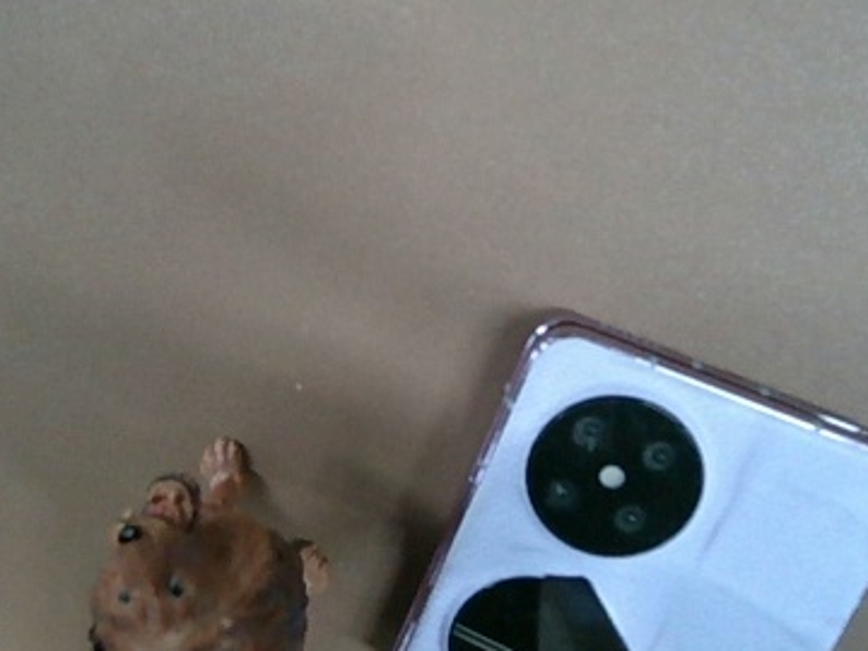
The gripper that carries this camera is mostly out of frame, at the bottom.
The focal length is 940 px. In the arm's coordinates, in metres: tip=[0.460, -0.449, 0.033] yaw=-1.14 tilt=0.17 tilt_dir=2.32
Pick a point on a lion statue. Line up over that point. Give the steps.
Lion statue: pixel (196, 618)
Going straight down, the gripper lands at: (267, 633)
Gap right in the picture ≈ -0.002 m
Gap up in the picture ≈ 0.020 m
Picture right, in the arm's axes = (cos(yaw), sin(yaw)) = (cos(-1.14), sin(-1.14)) = (0.418, -0.909)
Picture up, in the arm's axes = (-sin(yaw), cos(yaw)) = (0.909, 0.418)
Move = gap right · picture right + gap up · picture up = -0.002 · (0.418, -0.909) + 0.020 · (0.909, 0.418) = (0.017, 0.010) m
Goal = tip + move = (0.460, -0.449) + (0.017, 0.010) = (0.477, -0.439) m
Distance to move = √(0.017² + 0.010²) = 0.01972 m
Lined up before moving (within 0.02 m)? 0.01972 < 0.02, so yes
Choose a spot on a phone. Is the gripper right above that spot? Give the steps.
Phone: pixel (654, 536)
Going straight down, the gripper lands at: (267, 633)
Gap right in the picture ≈ 0.069 m
Gap up in the picture ≈ 0.013 m
Picture right, in the arm's axes = (cos(yaw), sin(yaw)) = (cos(-1.14), sin(-1.14)) = (0.418, -0.909)
Picture up, in the arm's axes = (-sin(yaw), cos(yaw)) = (0.909, 0.418)
Move = gap right · picture right + gap up · picture up = 0.069 · (0.418, -0.909) + 0.013 · (0.909, 0.418) = (0.041, -0.057) m
Goal = tip + move = (0.460, -0.449) + (0.041, -0.057) = (0.501, -0.506) m
Distance to move = √(0.041² + (-0.057)²) = 0.070 m
Lined up (within 0.02 m)? 0.070 ≥ 0.02, so no
